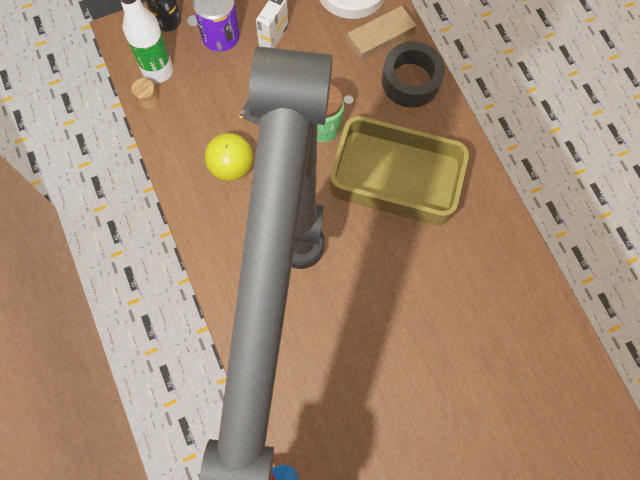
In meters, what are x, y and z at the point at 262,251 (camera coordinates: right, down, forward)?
(-0.053, 0.011, 0.611)

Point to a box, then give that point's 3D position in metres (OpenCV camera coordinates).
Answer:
(272, 23), at (-0.087, -0.395, 1.215)

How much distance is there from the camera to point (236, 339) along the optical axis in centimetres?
63.9

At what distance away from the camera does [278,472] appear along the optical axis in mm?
806

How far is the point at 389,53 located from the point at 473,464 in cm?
73.4

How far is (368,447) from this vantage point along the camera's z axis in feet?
3.519

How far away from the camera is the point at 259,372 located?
25.17 inches

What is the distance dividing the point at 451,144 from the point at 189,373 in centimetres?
101.8

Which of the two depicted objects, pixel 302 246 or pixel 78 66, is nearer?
pixel 302 246

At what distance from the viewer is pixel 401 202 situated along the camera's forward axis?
1.143m

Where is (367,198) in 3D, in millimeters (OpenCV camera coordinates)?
(82, -72, 1156)

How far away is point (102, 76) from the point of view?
2.083m

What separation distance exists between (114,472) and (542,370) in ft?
3.102

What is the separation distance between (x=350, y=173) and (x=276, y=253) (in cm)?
62.0

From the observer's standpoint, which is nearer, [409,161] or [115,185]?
[409,161]

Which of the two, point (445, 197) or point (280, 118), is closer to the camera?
point (280, 118)

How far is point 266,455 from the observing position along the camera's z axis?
0.674 m

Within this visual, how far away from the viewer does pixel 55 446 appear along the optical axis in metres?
1.187
